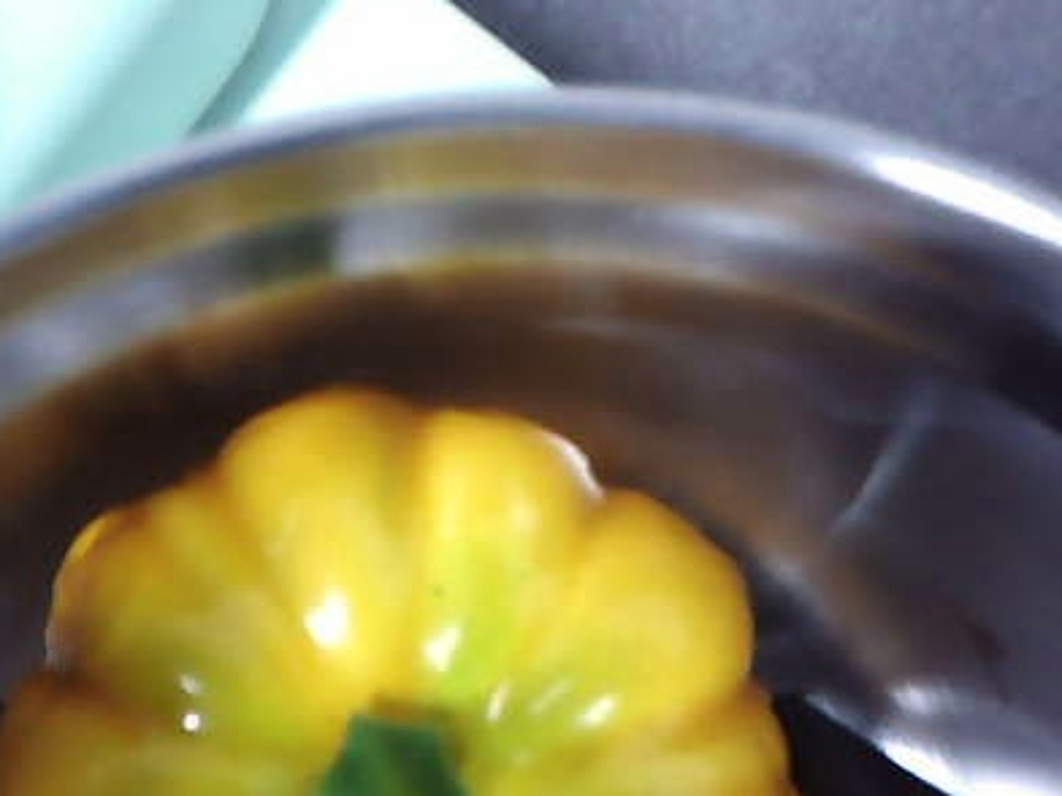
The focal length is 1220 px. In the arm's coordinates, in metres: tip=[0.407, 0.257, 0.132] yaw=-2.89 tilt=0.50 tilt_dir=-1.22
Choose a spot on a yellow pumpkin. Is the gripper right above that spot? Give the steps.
Yellow pumpkin: pixel (396, 621)
Spot straight below the gripper: (399, 744)
Offset right in the image ≈ 0.001 m
Offset up in the image ≈ 0.013 m
Image right, in the arm's axes = (cos(yaw), sin(yaw)) = (cos(-2.89), sin(-2.89)) = (-0.969, -0.249)
Image up, in the arm's axes = (-sin(yaw), cos(yaw)) = (0.249, -0.969)
Move = offset right · image right + offset up · image up = 0.001 · (-0.969, -0.249) + 0.013 · (0.249, -0.969) = (0.002, -0.013) m
Goal = tip + move = (0.407, 0.257) + (0.002, -0.013) = (0.409, 0.244) m
Length of the move = √(0.002² + (-0.013)²) = 0.013 m
Lined up (within 0.02 m)? 0.013 < 0.02, so yes
